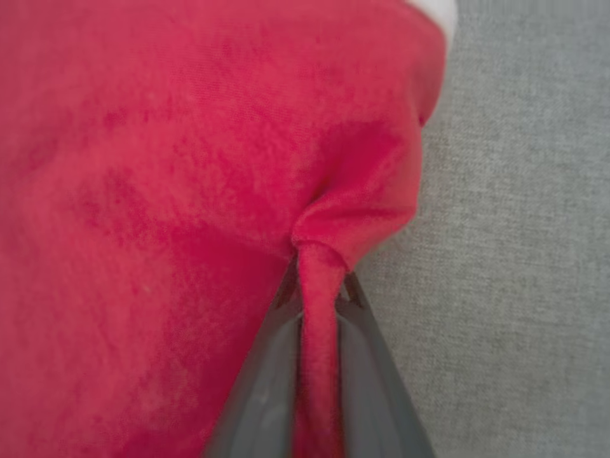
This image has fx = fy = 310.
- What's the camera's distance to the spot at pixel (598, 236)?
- approximately 3.4 inches
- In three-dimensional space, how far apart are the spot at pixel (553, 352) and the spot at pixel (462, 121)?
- approximately 3.1 inches
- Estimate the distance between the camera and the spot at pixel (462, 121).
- approximately 3.9 inches
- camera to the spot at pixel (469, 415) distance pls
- approximately 3.6 inches
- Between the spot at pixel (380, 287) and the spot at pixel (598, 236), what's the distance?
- approximately 2.8 inches
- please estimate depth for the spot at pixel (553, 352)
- approximately 3.4 inches
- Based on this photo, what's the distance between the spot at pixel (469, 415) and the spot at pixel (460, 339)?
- approximately 1.0 inches
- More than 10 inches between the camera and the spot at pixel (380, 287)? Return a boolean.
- false
